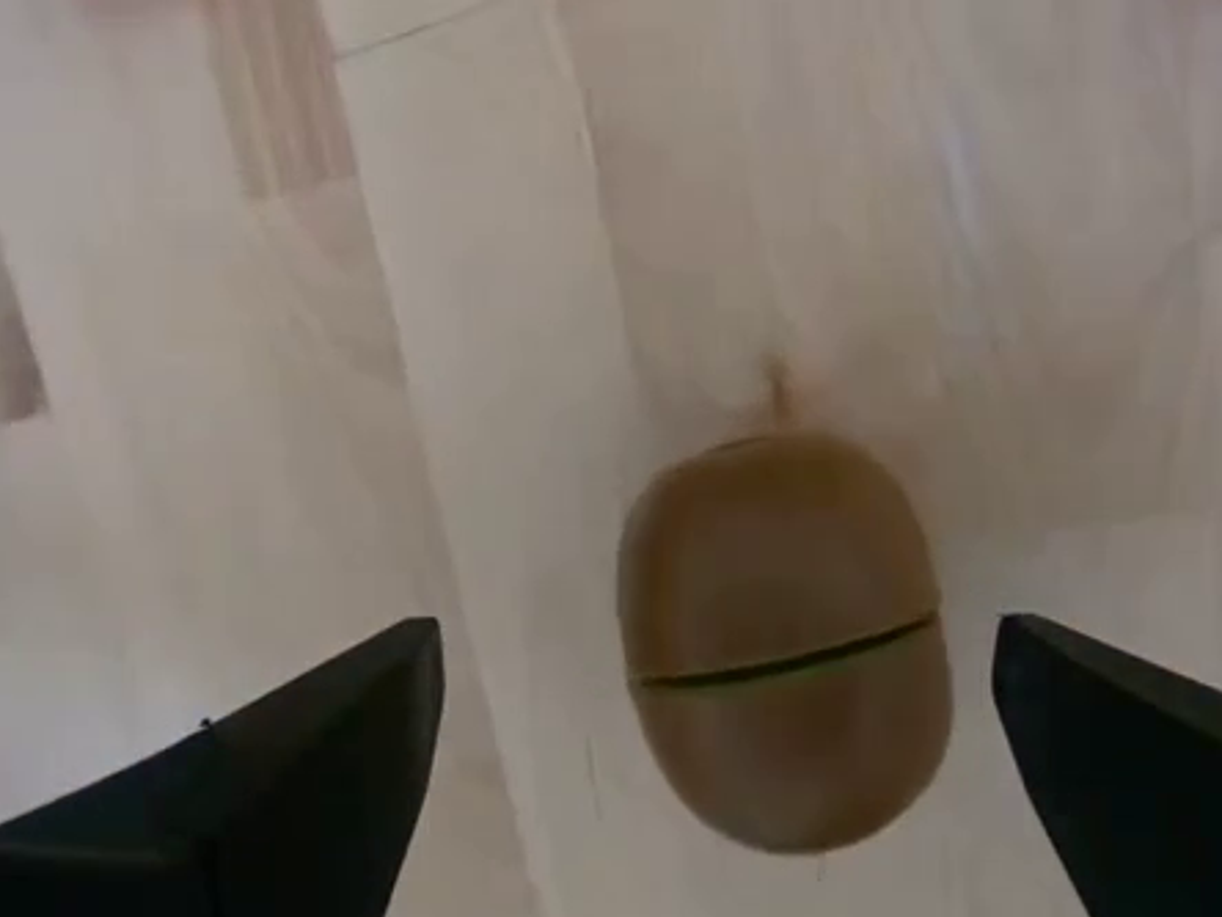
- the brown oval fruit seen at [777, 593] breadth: 1.9 in
